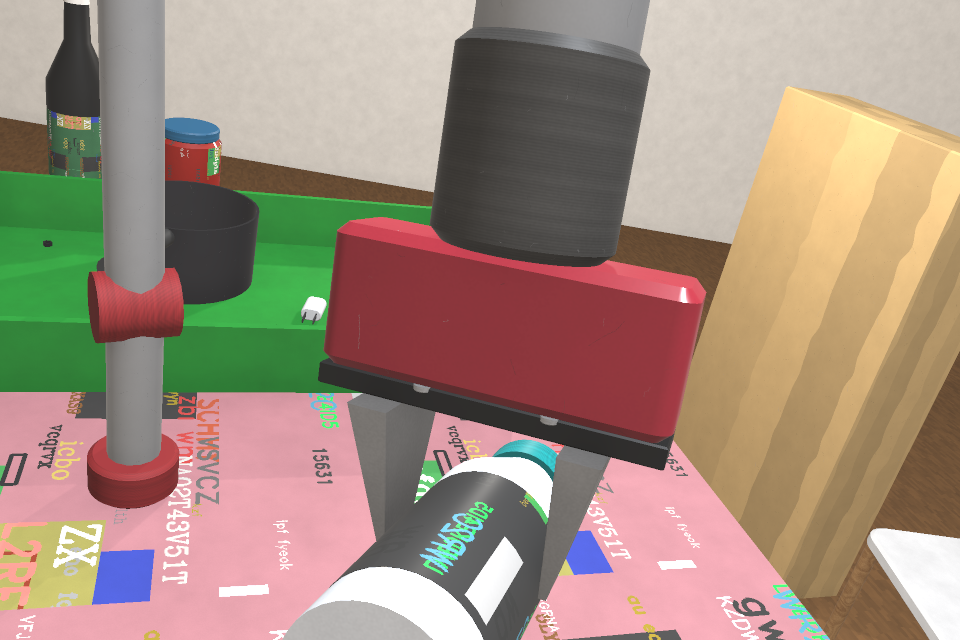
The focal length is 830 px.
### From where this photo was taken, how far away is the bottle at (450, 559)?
Depth: 186 millimetres.

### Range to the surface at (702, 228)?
Its depth is about 4736 millimetres.

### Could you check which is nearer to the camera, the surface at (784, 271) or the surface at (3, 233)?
the surface at (3, 233)

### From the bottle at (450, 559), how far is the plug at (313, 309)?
Looks like 830 millimetres.

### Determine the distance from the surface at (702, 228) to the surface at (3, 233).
About 4160 millimetres, straight-line.

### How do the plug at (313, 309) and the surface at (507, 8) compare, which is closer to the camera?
Pretty sure it's the surface at (507, 8).

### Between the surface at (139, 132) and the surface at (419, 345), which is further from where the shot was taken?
The surface at (139, 132) is further away.

